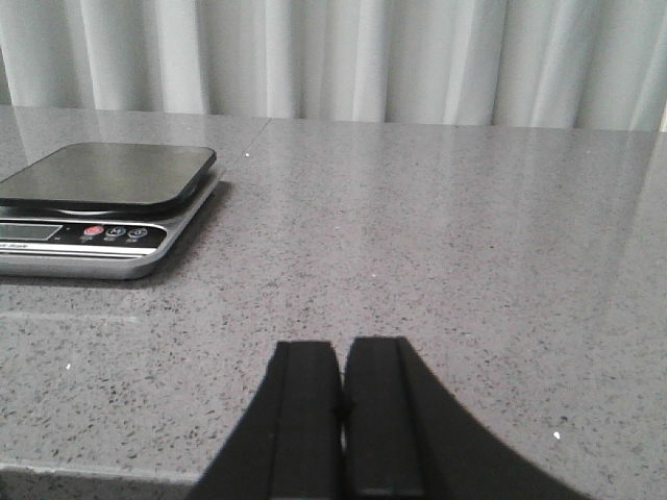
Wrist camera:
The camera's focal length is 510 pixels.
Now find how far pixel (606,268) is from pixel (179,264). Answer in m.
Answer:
0.294
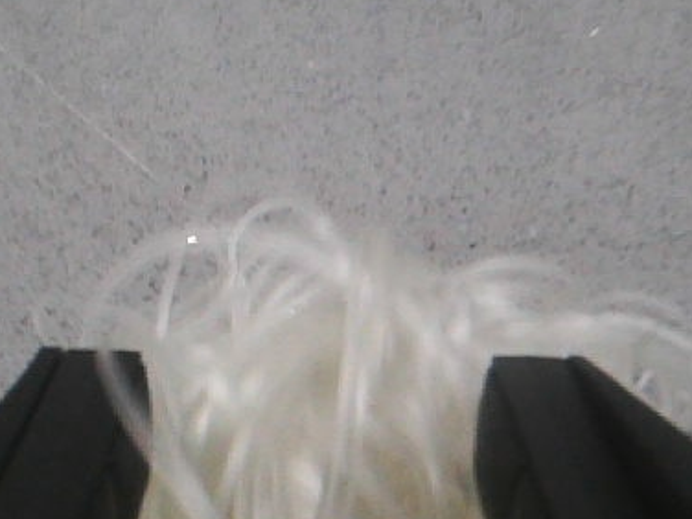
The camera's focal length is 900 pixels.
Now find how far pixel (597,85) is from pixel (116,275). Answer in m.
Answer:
0.206
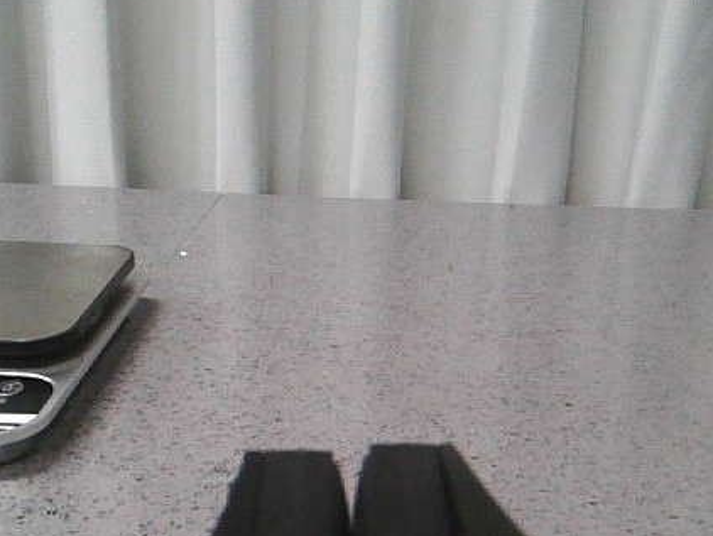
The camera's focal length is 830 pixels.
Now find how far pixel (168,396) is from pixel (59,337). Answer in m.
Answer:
0.057
